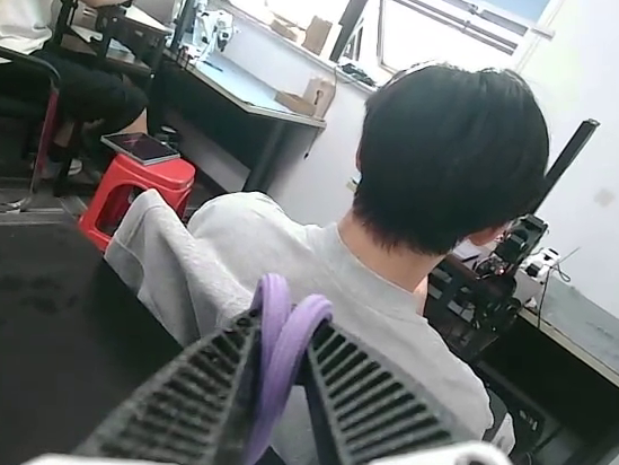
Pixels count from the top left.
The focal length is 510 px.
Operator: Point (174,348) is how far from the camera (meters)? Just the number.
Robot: 0.619
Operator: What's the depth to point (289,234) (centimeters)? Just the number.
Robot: 60.3
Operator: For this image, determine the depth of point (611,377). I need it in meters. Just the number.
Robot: 1.465
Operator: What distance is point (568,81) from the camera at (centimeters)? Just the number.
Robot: 201.9
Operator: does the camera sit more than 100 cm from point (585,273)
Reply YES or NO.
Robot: YES
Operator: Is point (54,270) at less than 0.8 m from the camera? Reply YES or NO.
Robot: YES
